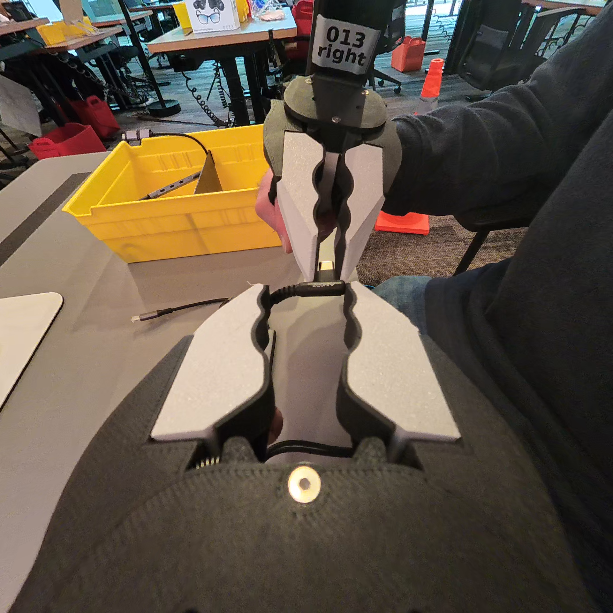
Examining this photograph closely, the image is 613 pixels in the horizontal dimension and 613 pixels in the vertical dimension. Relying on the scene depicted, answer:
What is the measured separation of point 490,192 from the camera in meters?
0.30

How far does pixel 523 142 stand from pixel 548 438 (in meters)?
0.29

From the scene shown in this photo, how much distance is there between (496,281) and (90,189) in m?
0.54

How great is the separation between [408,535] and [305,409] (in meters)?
0.22

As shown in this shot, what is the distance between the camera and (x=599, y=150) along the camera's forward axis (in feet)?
0.62

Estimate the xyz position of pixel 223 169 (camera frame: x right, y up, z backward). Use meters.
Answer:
(-0.155, 0.257, -0.481)

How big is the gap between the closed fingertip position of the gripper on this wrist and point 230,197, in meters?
0.24

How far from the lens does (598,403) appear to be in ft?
0.57

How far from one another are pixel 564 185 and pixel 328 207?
0.20 m

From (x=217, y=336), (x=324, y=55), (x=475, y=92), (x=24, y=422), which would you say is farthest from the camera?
(x=475, y=92)

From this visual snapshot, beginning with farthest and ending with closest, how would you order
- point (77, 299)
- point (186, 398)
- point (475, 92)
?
point (475, 92)
point (77, 299)
point (186, 398)

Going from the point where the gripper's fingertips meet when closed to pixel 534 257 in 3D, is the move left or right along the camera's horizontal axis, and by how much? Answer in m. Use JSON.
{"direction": "right", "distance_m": 0.200}

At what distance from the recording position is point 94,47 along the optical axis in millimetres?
2554

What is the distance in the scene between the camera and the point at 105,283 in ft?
1.25

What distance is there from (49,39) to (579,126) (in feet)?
11.77

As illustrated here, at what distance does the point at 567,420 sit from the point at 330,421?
0.18m

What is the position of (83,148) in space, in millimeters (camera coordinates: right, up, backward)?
(-1859, 1313, -2144)

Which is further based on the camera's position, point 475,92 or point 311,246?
point 475,92

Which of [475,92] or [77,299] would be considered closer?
[77,299]

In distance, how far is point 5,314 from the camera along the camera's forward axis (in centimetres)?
35.2

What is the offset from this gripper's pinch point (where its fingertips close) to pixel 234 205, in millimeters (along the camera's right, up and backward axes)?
(-92, 118, -186)

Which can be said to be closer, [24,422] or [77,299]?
[24,422]

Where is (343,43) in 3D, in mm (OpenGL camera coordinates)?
(24, 166, -163)

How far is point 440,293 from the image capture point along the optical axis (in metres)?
0.34

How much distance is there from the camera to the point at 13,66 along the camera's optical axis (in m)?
2.14

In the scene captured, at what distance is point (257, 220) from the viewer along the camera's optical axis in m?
0.35

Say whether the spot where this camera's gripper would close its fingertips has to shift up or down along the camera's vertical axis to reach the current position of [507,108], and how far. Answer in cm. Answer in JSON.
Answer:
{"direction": "up", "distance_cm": 19.7}
